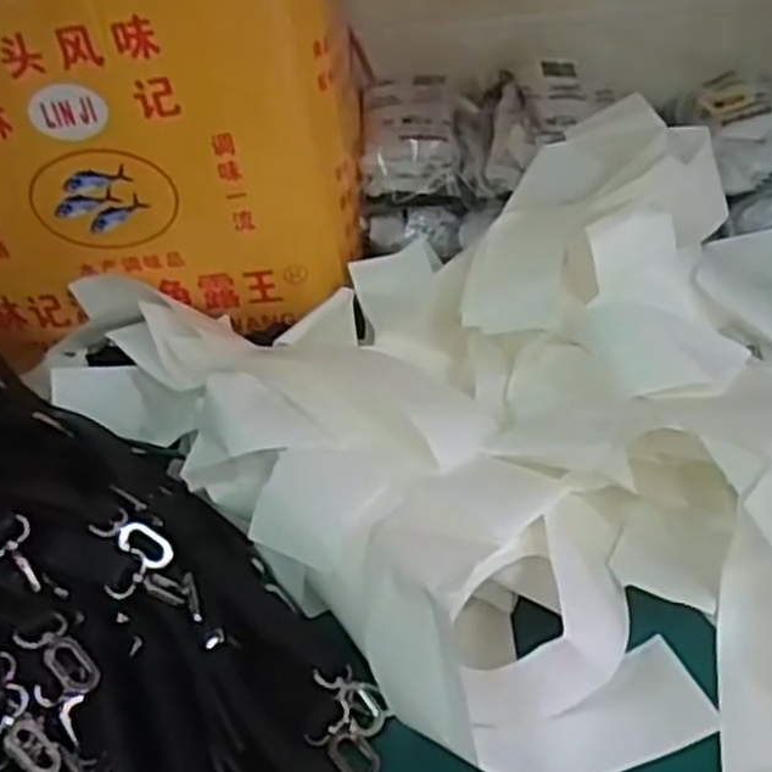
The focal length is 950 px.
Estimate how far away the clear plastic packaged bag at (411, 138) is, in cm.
79.9
